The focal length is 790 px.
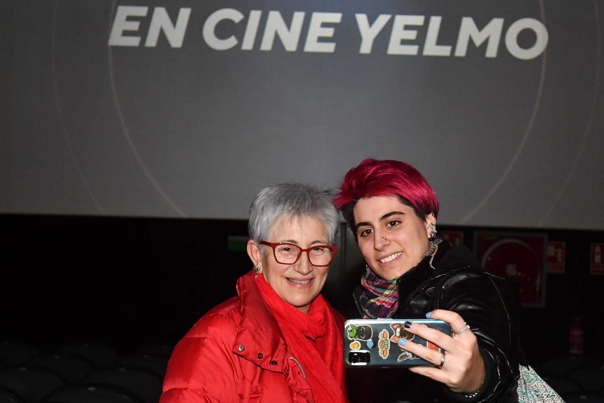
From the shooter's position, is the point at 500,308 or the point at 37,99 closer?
the point at 500,308

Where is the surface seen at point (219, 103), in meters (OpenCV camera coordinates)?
(-0.74, -0.88, 7.30)

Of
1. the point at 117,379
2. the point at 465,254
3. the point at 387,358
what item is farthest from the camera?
the point at 117,379

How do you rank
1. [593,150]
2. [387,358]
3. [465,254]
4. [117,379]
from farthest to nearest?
[593,150], [117,379], [465,254], [387,358]

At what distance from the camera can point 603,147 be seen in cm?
704

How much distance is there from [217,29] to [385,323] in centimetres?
640

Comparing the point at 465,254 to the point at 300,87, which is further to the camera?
the point at 300,87

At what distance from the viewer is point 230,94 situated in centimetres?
730

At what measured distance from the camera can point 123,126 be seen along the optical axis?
286 inches

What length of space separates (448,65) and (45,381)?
4364 mm

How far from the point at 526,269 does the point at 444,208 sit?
385 cm

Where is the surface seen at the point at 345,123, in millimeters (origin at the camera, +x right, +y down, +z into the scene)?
(404, -704, 7222)

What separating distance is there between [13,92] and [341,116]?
9.60 ft

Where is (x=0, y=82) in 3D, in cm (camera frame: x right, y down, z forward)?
(-267, -105, 732)

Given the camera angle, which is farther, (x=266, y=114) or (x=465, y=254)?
(x=266, y=114)

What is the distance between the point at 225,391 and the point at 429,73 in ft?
19.6

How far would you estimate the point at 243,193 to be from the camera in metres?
7.32

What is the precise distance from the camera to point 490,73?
7.13 metres

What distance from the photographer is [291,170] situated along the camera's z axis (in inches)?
287

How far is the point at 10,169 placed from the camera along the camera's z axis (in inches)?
289

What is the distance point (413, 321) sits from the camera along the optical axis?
1169 millimetres

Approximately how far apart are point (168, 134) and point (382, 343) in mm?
6304

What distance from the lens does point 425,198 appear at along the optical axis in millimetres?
1651
